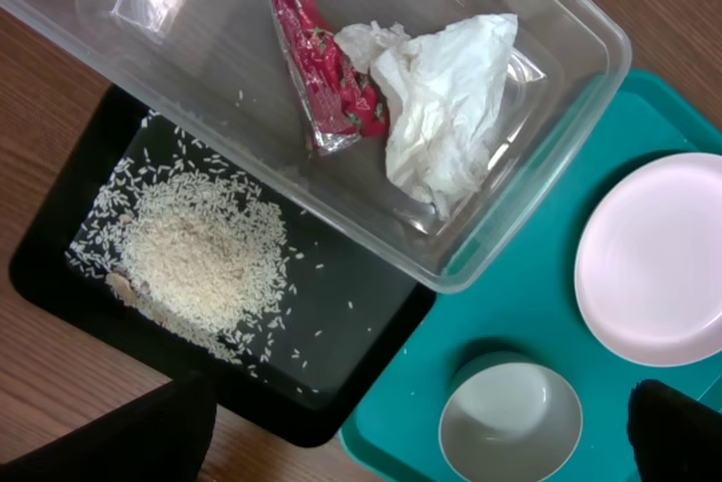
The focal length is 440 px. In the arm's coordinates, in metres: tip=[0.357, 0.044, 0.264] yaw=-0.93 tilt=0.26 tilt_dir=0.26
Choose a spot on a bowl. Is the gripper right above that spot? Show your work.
Bowl: pixel (512, 413)
Going straight down, the gripper lands at: (390, 214)
Error right in the image ≈ 0.113 m
Error up in the image ≈ -0.188 m
Image right, in the arm's axes = (cos(yaw), sin(yaw)) = (cos(-0.93), sin(-0.93)) = (0.598, -0.802)
Image up, in the arm's axes = (-sin(yaw), cos(yaw)) = (0.802, 0.598)
Move = error right * image right + error up * image up = 0.113 * (0.598, -0.802) + (-0.188) * (0.802, 0.598) = (-0.083, -0.203) m
New position = tip + move = (0.357, 0.044) + (-0.083, -0.203) = (0.274, -0.159) m
Distance to move = sqrt((-0.083)^2 + (-0.203)^2) = 0.219 m
Lined up (within 0.02 m)? 0.219 >= 0.02, so no
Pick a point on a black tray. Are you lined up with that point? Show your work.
Black tray: pixel (52, 287)
Going straight down, the gripper lands at: (390, 214)
Error right in the image ≈ -0.270 m
Error up in the image ≈ -0.058 m
Image right, in the arm's axes = (cos(yaw), sin(yaw)) = (cos(-0.93), sin(-0.93)) = (0.598, -0.802)
Image up, in the arm's axes = (-sin(yaw), cos(yaw)) = (0.802, 0.598)
Move = error right * image right + error up * image up = -0.270 * (0.598, -0.802) + (-0.058) * (0.802, 0.598) = (-0.208, 0.182) m
New position = tip + move = (0.357, 0.044) + (-0.208, 0.182) = (0.149, 0.226) m
Distance to move = sqrt((-0.208)^2 + 0.182^2) = 0.276 m
Lined up (within 0.02 m)? 0.276 >= 0.02, so no
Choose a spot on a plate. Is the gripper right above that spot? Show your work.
Plate: pixel (682, 241)
Going straight down, the gripper lands at: (390, 214)
Error right in the image ≈ 0.257 m
Error up in the image ≈ -0.023 m
Image right, in the arm's axes = (cos(yaw), sin(yaw)) = (cos(-0.93), sin(-0.93)) = (0.598, -0.802)
Image up, in the arm's axes = (-sin(yaw), cos(yaw)) = (0.802, 0.598)
Move = error right * image right + error up * image up = 0.257 * (0.598, -0.802) + (-0.023) * (0.802, 0.598) = (0.135, -0.220) m
New position = tip + move = (0.357, 0.044) + (0.135, -0.220) = (0.492, -0.176) m
Distance to move = sqrt(0.135^2 + (-0.220)^2) = 0.258 m
Lined up (within 0.02 m)? 0.258 >= 0.02, so no
